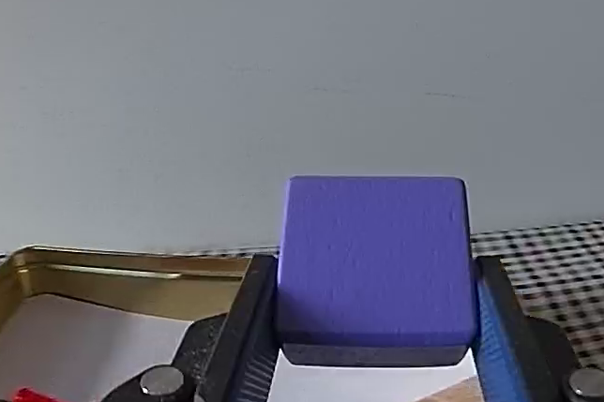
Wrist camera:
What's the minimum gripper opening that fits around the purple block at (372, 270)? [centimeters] Roughly 3.7 cm.
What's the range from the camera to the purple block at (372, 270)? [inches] Close to 4.2 in.
